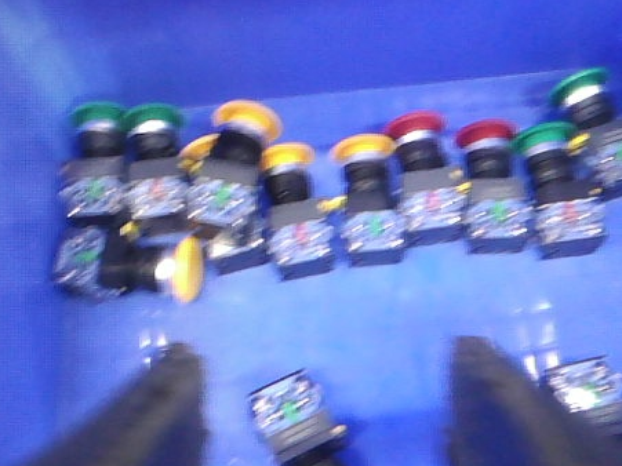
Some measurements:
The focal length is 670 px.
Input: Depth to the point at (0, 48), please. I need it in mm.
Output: The point at (0, 48) sits about 347 mm away.
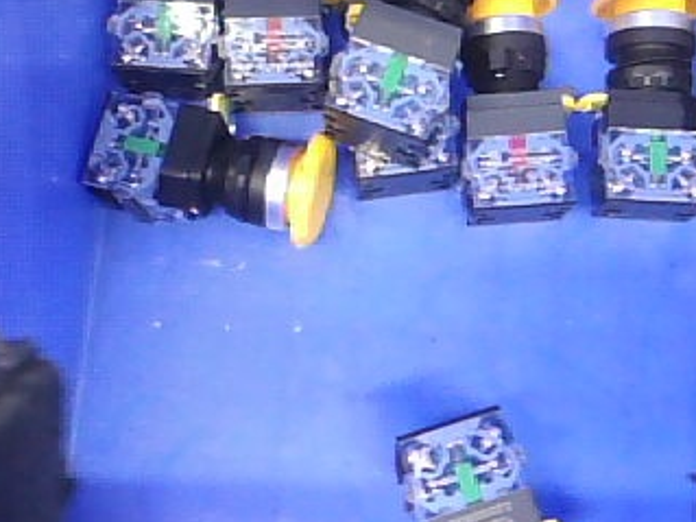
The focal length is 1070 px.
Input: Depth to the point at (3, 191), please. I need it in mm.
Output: The point at (3, 191) sits about 285 mm away.
